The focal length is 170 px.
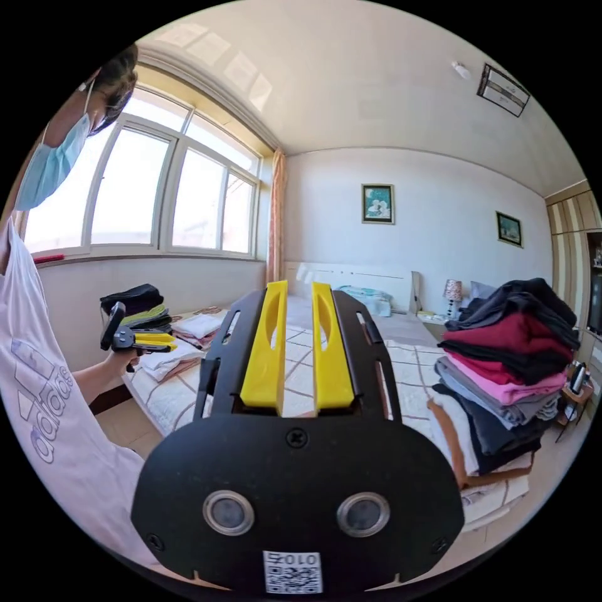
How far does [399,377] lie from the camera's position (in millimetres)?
727

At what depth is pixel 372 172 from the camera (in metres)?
2.01

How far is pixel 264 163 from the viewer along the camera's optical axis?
7.425ft

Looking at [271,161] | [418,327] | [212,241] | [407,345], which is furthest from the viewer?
[271,161]

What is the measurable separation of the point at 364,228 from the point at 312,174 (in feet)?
4.00

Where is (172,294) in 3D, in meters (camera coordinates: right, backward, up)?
(-1.100, -1.260, 0.115)

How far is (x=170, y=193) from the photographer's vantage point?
3.795ft

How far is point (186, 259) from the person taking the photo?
1.37 meters

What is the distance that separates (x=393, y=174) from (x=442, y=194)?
78.2 centimetres

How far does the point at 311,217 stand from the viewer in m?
2.46

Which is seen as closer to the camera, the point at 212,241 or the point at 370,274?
the point at 212,241

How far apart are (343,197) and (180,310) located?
2.51 meters

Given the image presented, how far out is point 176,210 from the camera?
50.98 inches

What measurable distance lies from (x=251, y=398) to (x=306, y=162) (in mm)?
3258

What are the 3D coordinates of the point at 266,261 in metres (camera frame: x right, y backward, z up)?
(-0.508, -2.463, 0.666)

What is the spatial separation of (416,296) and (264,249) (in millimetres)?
2268

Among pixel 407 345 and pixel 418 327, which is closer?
pixel 407 345

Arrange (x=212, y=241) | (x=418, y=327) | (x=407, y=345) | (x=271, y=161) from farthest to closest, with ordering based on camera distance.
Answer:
(x=271, y=161) → (x=212, y=241) → (x=418, y=327) → (x=407, y=345)

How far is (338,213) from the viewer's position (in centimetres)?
231.3

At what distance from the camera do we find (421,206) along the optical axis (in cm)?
189.3

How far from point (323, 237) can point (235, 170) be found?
1594 millimetres

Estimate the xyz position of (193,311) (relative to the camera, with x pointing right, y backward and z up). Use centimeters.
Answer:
(-101.0, -145.9, -3.1)

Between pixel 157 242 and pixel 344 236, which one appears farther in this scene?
pixel 344 236
